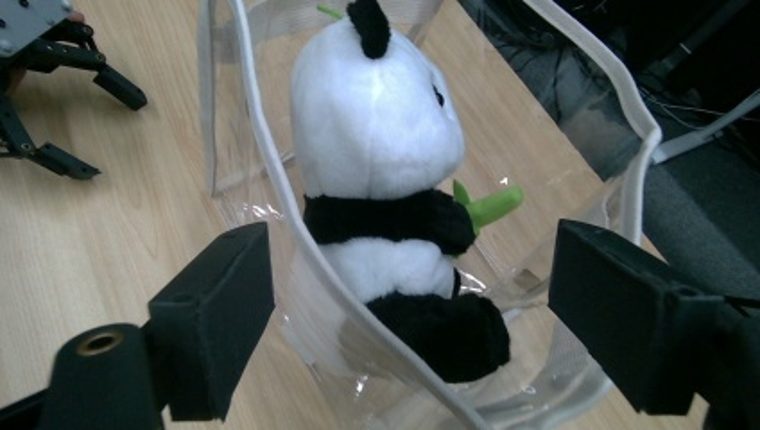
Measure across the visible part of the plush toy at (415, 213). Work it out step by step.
Physical span ≈ 20.2 cm
Edge pixels: (305, 47), (508, 353)
Apparent span = sqrt((508 - 305)^2 + (353 - 47)^2) = 367 px
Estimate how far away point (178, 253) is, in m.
0.32
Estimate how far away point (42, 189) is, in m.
0.31
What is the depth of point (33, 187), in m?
0.31
